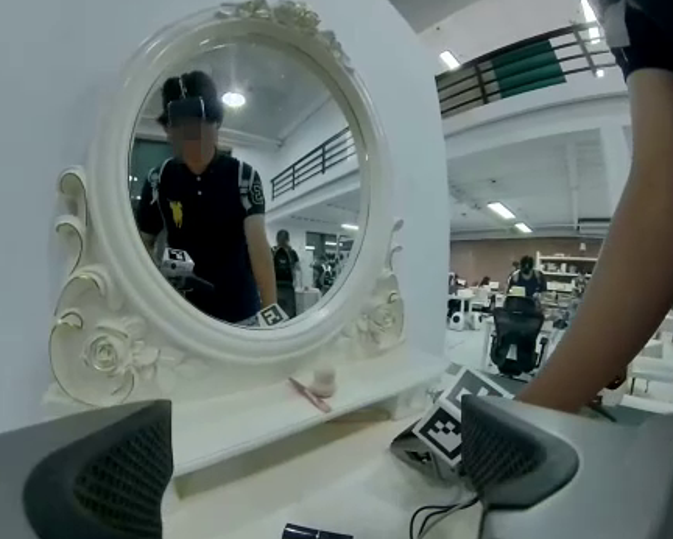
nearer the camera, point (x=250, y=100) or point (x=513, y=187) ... Point (x=250, y=100).
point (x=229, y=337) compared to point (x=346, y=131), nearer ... Point (x=229, y=337).
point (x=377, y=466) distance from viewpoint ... 11.5 inches.
